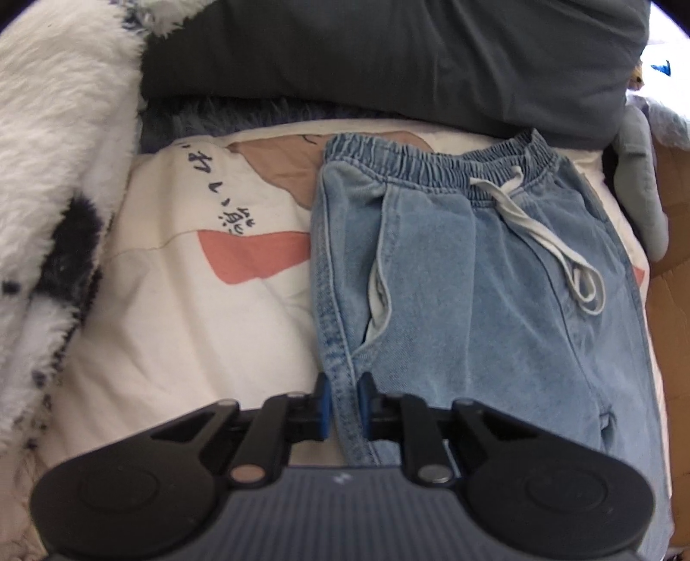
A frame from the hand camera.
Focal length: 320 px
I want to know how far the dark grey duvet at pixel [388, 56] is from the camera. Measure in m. It's 0.236 m away.
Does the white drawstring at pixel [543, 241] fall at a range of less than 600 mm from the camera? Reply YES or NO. YES.
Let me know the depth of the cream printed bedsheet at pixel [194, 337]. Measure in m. The cream printed bedsheet at pixel [194, 337] sits about 0.155 m away.
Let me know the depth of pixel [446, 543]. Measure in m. It's roughly 0.038 m from the lens.
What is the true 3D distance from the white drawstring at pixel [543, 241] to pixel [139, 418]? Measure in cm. 36.0 cm
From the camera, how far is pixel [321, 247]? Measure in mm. Roughly 195 mm from the viewpoint.
